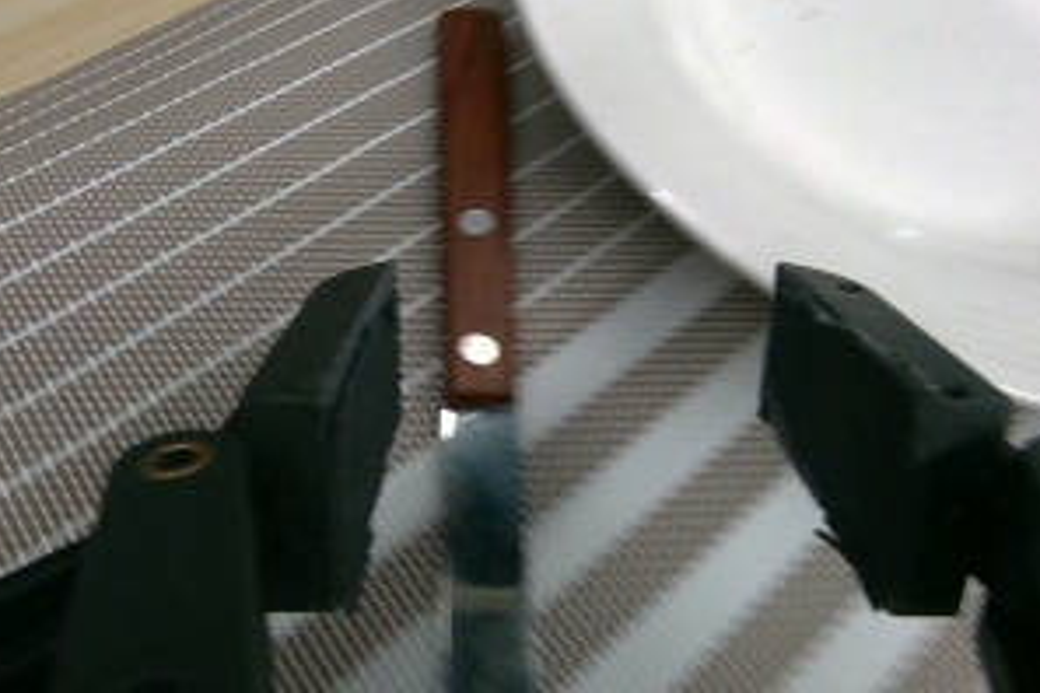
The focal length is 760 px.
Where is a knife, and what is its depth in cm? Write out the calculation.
Pixel: (477, 428)
Endpoints: (447, 350), (513, 348)
Size in pixels = √((513 - 447)² + (350 - 348)²) = 66 px
Physical size ≈ 1.2 cm
Depth = focal length · physical size / size in pixels = 760 · 1.2 / 66 = 13.8 cm
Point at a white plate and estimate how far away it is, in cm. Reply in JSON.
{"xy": [901, 54], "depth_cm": 19.1}
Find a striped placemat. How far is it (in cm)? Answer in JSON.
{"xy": [71, 246], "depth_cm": 15.2}
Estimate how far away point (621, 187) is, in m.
0.169
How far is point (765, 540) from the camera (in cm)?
13.4
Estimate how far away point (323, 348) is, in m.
0.078
